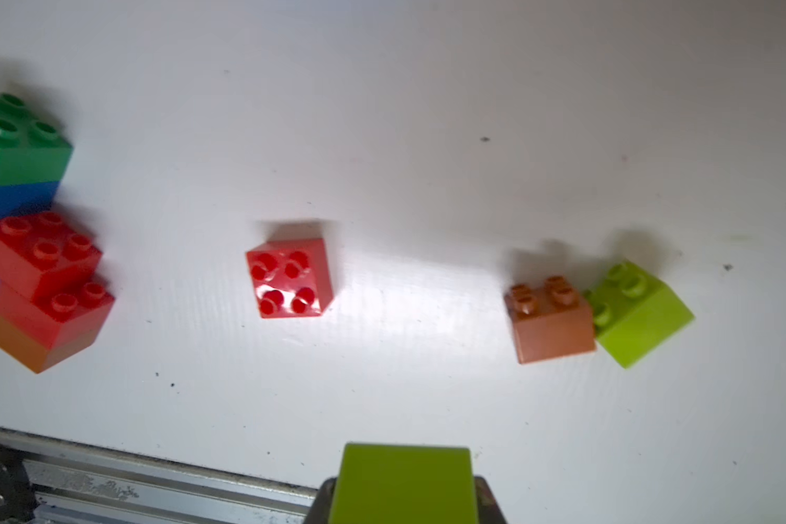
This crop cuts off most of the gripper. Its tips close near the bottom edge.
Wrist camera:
wrist-cam TCP alignment to the orange brick at (551,320): Right 0.060 m, up 0.018 m.
the red brick at (288,277) relative to gripper: Left 0.053 m, up 0.026 m, forward 0.086 m.
TCP advance needed to reach the orange brick at (551,320): 0.063 m.
